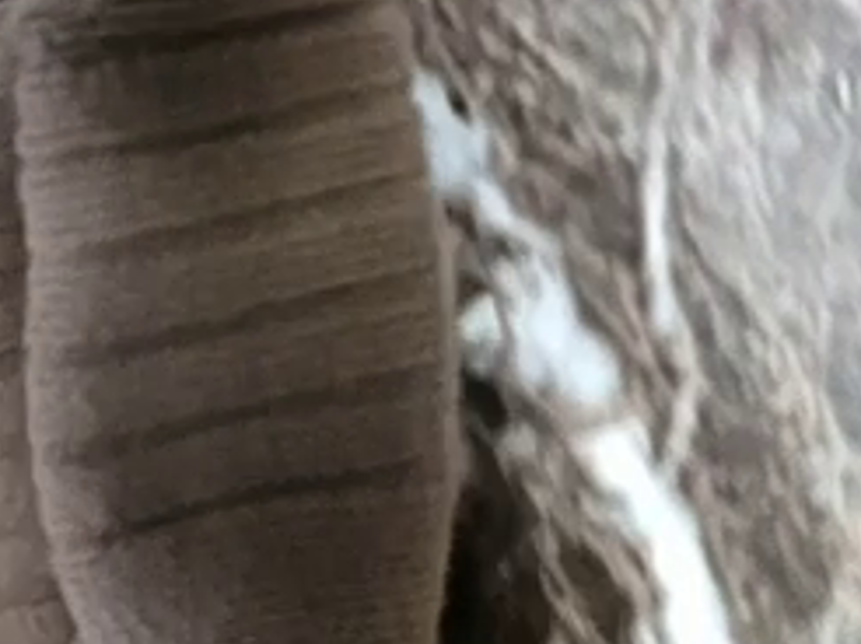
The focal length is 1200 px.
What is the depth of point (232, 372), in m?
0.075
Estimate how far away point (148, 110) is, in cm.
7.8
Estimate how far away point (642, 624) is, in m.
0.089
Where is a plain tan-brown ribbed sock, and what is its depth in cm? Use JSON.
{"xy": [243, 407], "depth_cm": 7.5}
